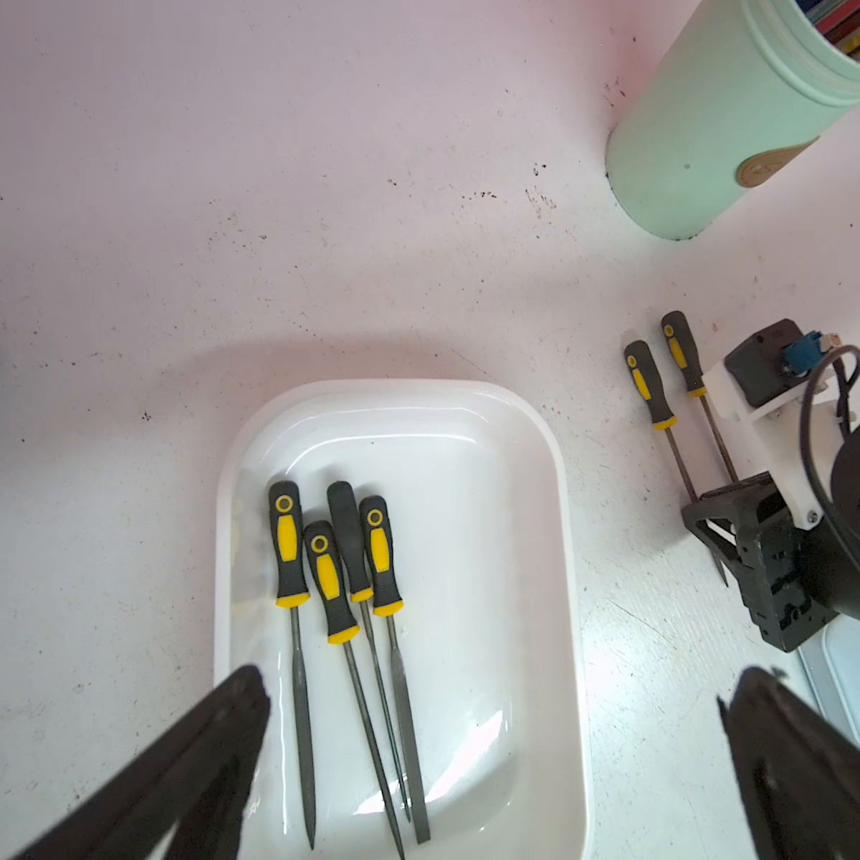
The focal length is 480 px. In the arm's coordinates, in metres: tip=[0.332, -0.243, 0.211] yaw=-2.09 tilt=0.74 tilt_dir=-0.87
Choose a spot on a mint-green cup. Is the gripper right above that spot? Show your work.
Mint-green cup: pixel (754, 82)
Where the gripper would land: (398, 593)
Gap right in the image ≈ 0.170 m
Gap up in the image ≈ 0.254 m
Image right, in the arm's axes = (cos(yaw), sin(yaw)) = (cos(-2.09), sin(-2.09)) = (-0.496, -0.868)
Image up, in the arm's axes = (-sin(yaw), cos(yaw)) = (0.868, -0.496)
Move = gap right × image right + gap up × image up = 0.170 × (-0.496, -0.868) + 0.254 × (0.868, -0.496) = (0.136, -0.274) m
New position = tip + move = (0.332, -0.243) + (0.136, -0.274) = (0.468, -0.517) m
Distance to move = √(0.136² + (-0.274)²) = 0.306 m
Lined up (within 0.02 m)? 0.306 ≥ 0.02, so no
